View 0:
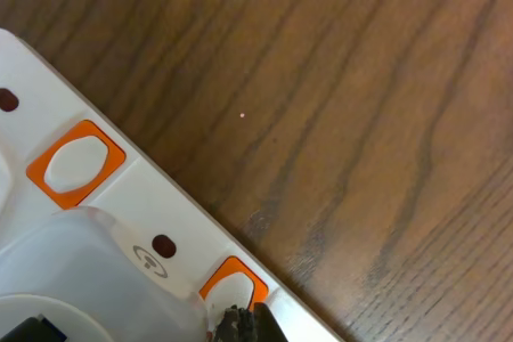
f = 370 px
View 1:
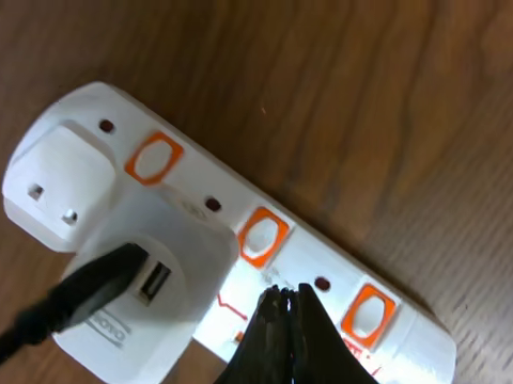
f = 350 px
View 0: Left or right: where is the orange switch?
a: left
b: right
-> a: left
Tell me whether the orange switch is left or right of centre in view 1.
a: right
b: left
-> a: right
